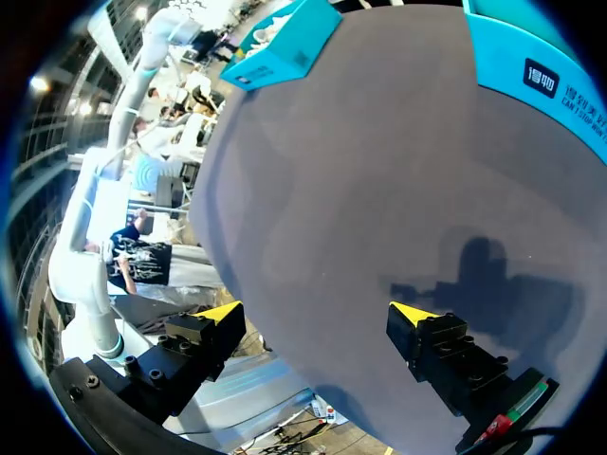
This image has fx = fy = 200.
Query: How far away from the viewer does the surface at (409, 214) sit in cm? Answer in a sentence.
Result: The distance from the camera to the surface at (409, 214) is 25.0 cm.
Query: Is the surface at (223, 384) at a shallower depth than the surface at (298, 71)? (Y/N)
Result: N
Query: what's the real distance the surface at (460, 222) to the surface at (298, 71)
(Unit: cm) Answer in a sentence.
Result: The real-world distance between the surface at (460, 222) and the surface at (298, 71) is approximately 49.7 cm.
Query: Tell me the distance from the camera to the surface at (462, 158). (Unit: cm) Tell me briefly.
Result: The scene depth at the surface at (462, 158) is 20.2 cm.
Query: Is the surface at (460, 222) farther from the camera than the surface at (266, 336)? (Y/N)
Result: N
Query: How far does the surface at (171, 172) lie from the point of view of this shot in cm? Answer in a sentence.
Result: Relative to the camera, the surface at (171, 172) sits at a depth of 248.1 cm.
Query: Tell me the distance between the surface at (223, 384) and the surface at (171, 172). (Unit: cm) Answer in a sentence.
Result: Between the surface at (223, 384) and the surface at (171, 172), the distance is 323.8 cm.
